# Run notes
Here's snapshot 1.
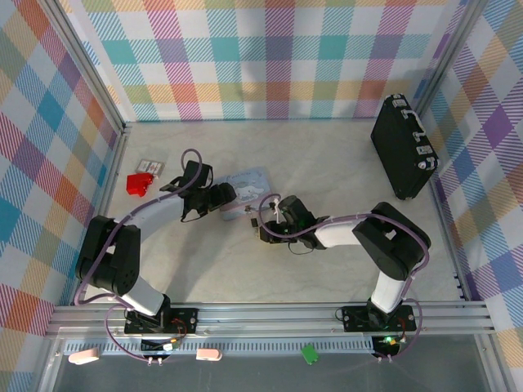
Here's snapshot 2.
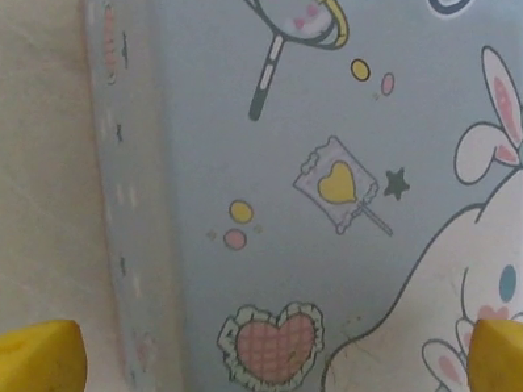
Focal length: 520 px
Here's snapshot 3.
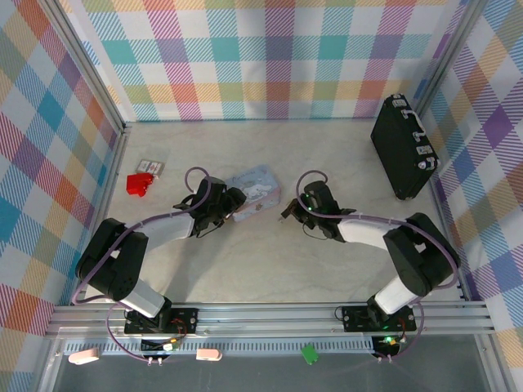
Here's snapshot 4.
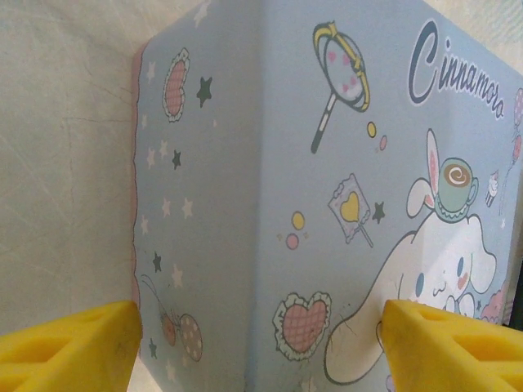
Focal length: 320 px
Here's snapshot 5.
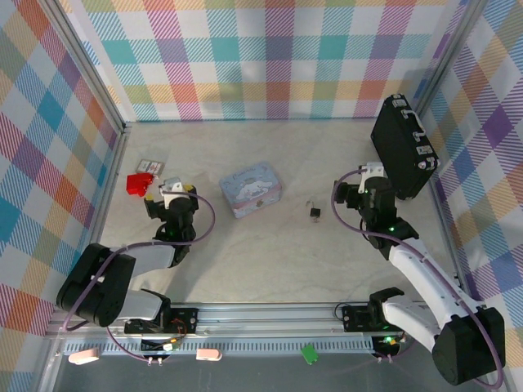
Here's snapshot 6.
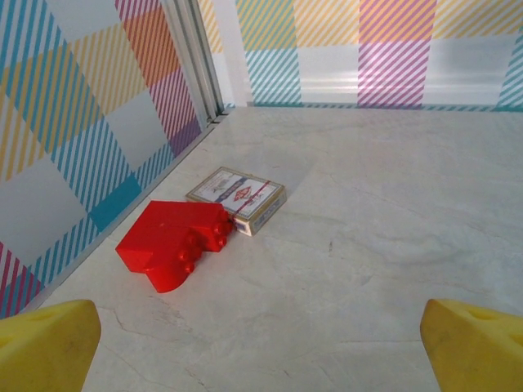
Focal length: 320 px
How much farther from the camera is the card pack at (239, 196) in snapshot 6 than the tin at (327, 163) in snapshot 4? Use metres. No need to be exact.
0.24
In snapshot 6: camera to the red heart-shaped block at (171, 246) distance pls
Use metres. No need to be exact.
0.26
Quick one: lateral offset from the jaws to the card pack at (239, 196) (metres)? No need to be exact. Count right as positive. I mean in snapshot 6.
-0.02
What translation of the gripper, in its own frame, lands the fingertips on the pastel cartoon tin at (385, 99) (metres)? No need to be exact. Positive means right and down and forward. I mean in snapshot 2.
[+0.02, -0.04, +0.02]
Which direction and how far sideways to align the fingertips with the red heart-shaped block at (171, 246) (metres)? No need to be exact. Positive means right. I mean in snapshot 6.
-0.07
